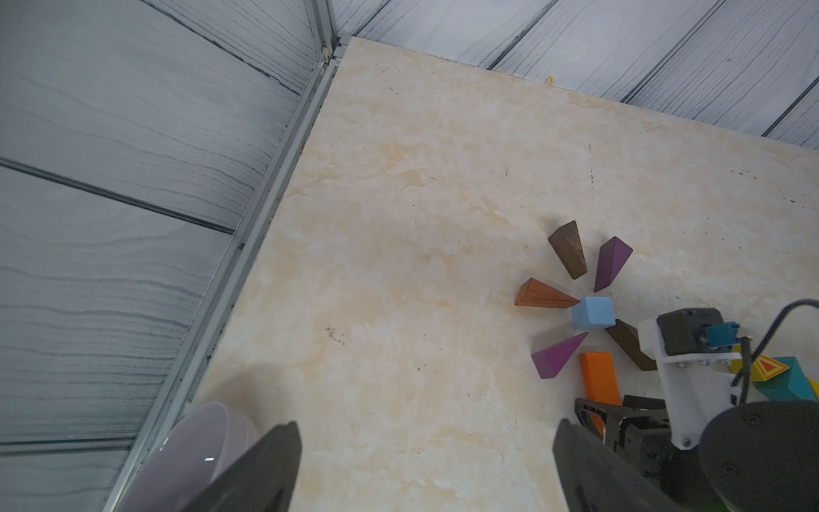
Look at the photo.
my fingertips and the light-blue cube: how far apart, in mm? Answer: ~287 millimetres
